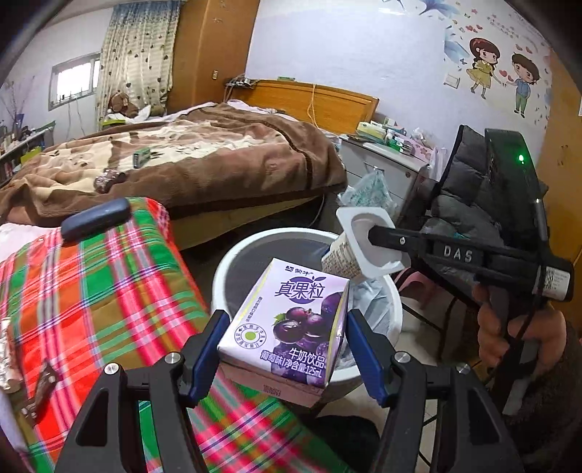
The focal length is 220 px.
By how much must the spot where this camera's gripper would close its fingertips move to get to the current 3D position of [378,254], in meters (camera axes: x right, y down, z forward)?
(0.075, -0.036, 0.046)

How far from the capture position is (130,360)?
154 mm

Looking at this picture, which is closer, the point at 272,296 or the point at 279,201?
the point at 272,296

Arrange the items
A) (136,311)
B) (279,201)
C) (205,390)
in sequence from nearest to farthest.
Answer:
(205,390), (136,311), (279,201)

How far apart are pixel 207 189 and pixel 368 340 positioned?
637 mm

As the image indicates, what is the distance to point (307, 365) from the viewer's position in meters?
0.08

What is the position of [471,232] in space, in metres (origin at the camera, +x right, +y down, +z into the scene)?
(0.660, -0.082, 0.610)

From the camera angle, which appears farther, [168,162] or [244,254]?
[168,162]

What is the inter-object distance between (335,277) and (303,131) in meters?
1.08

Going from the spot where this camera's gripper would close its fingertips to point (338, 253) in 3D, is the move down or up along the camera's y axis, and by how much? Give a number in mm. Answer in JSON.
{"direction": "up", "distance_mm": 37}

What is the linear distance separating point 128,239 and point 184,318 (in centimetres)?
16.9

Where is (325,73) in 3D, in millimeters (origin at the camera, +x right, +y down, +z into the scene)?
(259, -1280, 1174)

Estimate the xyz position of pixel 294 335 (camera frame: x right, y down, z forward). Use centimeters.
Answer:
(0.2, 3.5, 9.3)

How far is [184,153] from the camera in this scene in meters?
0.76

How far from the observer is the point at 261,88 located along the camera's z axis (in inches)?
58.72

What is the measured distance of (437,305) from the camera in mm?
957

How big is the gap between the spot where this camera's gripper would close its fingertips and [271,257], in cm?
21.7

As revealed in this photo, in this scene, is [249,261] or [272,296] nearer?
[272,296]

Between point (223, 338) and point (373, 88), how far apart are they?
1.53 m

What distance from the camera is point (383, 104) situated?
1.04 m

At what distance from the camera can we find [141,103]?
62.89 inches

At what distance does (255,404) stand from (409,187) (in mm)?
930

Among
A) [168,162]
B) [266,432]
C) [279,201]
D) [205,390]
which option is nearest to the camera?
[205,390]

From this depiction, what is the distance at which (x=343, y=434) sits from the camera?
0.21m

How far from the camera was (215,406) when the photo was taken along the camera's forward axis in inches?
5.80

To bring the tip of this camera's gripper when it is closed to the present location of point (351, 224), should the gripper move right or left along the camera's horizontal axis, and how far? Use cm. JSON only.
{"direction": "right", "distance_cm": 4.8}
